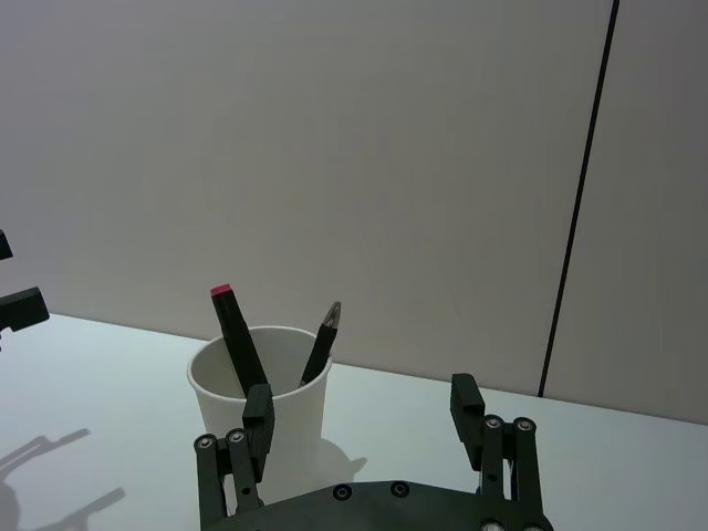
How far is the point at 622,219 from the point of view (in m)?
0.358

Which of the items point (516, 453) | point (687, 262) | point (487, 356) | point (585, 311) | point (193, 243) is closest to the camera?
point (516, 453)

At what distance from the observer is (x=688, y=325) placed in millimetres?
373

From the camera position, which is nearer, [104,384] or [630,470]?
[630,470]

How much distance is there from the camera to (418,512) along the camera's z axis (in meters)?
0.091

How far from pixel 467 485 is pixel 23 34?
604 millimetres

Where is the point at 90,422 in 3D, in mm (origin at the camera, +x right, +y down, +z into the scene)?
(-240, 144, 398)

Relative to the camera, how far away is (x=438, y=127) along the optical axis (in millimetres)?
374

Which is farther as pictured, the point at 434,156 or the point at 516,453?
the point at 434,156

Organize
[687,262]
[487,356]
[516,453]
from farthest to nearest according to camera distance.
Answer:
[487,356]
[687,262]
[516,453]

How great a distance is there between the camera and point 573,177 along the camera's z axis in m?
0.357

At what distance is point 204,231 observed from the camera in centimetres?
48.3

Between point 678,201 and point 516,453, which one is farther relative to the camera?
point 678,201

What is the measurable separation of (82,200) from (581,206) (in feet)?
1.744

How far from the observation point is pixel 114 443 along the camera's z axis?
1.225 feet

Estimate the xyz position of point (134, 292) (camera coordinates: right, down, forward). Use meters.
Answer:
(-0.271, 0.033, 0.543)

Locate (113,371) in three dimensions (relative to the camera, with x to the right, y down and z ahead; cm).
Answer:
(-25.6, 11.3, 46.5)

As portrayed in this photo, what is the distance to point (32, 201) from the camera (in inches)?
20.85

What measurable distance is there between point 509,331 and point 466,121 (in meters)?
0.204

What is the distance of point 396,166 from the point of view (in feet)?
1.302

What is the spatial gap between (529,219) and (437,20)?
18.1 cm

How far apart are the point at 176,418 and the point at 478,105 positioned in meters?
0.386

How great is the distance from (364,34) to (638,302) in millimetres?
331
